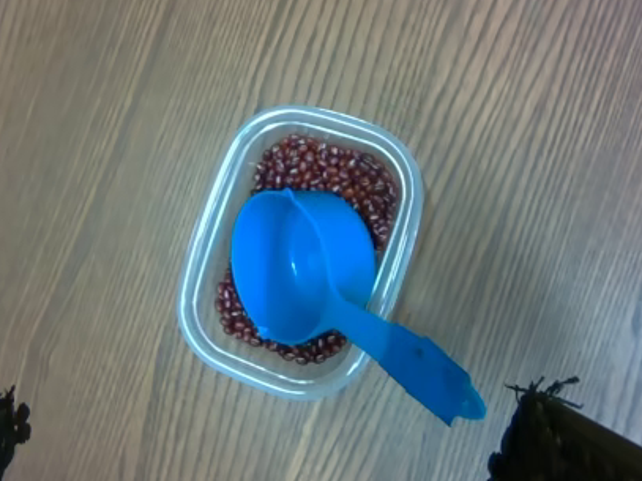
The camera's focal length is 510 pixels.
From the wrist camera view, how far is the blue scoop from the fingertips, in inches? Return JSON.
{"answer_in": 8.6}

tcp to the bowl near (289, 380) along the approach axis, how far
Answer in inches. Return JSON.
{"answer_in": 6.2}

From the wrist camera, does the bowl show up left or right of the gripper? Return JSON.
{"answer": "right"}

